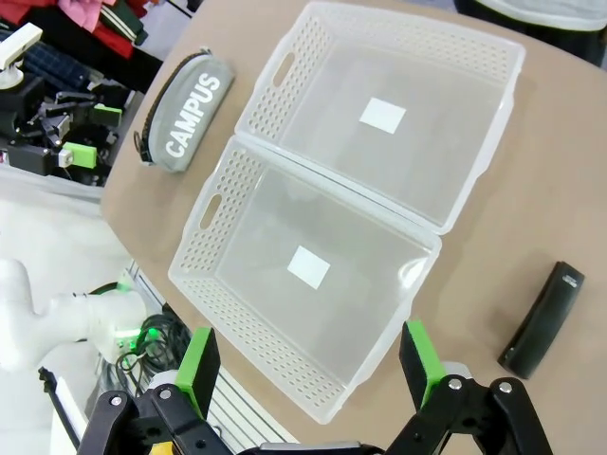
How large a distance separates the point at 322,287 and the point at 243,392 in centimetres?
34.1

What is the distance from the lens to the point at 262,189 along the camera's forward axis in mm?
473

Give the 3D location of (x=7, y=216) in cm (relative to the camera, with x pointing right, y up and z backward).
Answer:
(-138.5, 8.1, -116.9)

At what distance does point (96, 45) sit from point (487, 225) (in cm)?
166.7

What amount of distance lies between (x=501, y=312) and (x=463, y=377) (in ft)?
0.851

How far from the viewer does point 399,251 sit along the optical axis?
366 mm

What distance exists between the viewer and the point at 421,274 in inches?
11.14

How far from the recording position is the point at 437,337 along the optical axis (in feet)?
1.094

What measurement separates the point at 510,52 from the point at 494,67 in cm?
4.1

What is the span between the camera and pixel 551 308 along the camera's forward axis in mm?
244

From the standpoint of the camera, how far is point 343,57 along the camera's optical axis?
0.437 m

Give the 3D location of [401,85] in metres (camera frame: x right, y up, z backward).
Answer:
(0.121, 0.184, -0.390)

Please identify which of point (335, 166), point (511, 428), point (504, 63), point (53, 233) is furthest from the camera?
point (53, 233)

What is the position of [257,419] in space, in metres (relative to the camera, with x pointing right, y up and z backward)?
(-0.088, -0.348, -0.578)

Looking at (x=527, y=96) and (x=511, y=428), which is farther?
(x=527, y=96)

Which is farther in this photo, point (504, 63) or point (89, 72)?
point (89, 72)

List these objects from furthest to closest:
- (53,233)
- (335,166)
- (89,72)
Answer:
(53,233) > (89,72) > (335,166)

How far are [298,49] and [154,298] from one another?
63.5 centimetres

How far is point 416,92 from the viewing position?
14.91 inches

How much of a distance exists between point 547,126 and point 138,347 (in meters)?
0.855

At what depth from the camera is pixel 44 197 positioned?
1.404 meters

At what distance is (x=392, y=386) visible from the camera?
0.349m

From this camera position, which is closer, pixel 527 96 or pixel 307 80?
pixel 527 96
